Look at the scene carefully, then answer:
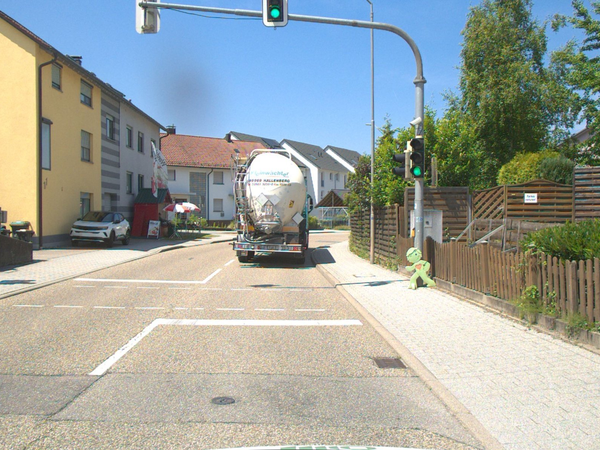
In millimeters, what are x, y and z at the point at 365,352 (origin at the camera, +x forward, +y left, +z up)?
(7206, -782, -1444)

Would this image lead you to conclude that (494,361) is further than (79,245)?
No

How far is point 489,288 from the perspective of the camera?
9.93 meters

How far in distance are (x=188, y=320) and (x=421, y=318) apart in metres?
3.62

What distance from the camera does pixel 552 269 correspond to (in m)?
7.82

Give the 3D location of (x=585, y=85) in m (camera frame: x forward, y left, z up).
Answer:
(23.35, -11.01, 5.12)

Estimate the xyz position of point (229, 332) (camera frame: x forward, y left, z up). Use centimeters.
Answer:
(855, 99, -144)

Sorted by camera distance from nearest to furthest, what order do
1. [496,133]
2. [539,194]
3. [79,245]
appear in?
[539,194] → [496,133] → [79,245]

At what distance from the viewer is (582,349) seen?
6534 millimetres

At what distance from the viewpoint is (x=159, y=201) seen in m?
37.9

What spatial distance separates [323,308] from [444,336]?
3528 mm

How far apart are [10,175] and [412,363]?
21.6 meters

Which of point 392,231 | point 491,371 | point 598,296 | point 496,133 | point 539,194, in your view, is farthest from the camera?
point 496,133

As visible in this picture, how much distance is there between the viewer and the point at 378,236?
20566 millimetres

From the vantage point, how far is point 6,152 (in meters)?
23.8

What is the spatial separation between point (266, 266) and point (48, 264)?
7.07m

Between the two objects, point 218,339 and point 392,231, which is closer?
point 218,339

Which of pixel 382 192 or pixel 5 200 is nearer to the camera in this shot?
pixel 382 192

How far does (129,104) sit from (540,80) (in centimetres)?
2609

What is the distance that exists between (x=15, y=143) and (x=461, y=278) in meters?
19.3

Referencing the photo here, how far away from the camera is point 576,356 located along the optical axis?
20.6ft

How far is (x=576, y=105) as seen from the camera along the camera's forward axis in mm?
27514

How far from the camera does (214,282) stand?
611 inches
